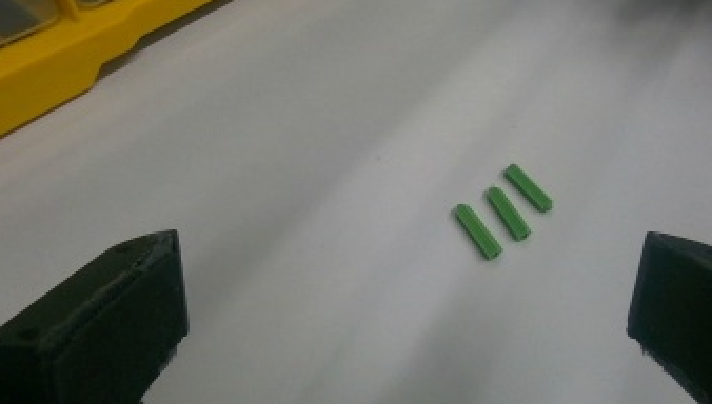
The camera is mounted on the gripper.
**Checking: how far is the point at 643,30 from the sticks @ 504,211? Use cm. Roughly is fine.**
21 centimetres.

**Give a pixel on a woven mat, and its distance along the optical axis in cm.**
Not visible.

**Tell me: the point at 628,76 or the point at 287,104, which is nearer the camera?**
The point at 287,104.

